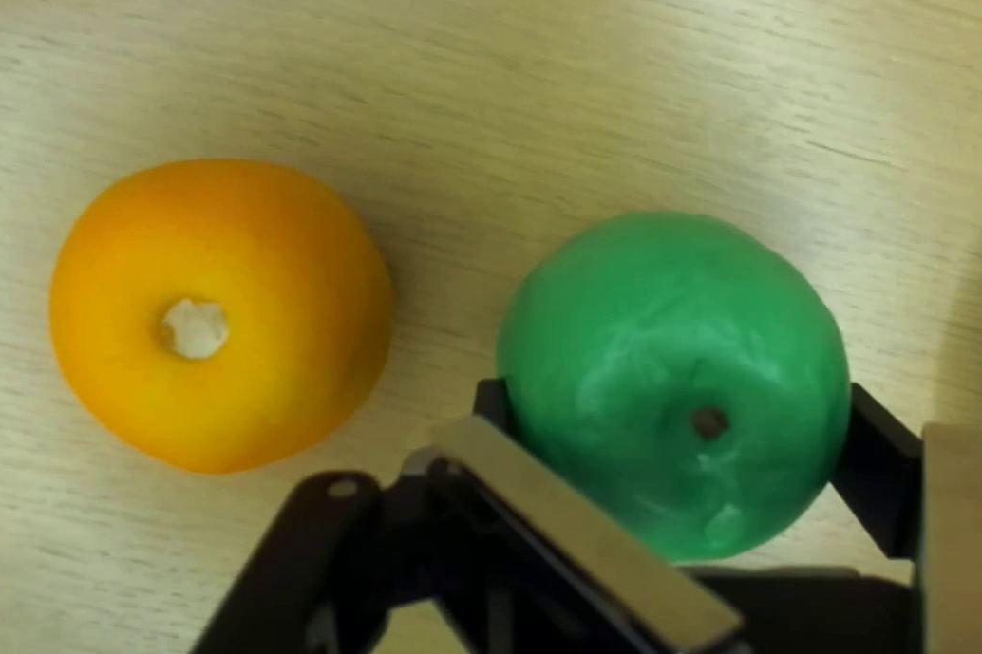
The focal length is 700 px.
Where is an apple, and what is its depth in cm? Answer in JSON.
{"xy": [674, 350], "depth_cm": 12.5}
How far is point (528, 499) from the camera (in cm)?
10.1
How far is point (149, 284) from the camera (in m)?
0.149
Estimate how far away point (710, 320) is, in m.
0.126
